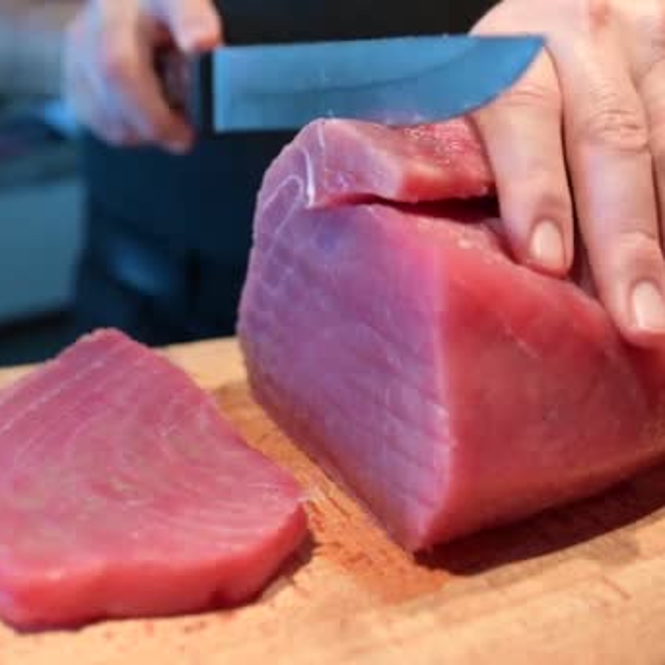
Q1. From where this photo was taken, how far away is the kitchen knife located at [347, 82]? Measure in m. Use a full sentence.
A1. Seen from the camera, the kitchen knife located at [347, 82] lies at a depth of 0.831 m.

Q2. Looking at the kitchen knife located at [347, 82], how wide is it? Measure in m. Use a full sentence.
A2. The kitchen knife located at [347, 82] measures 0.039 m across.

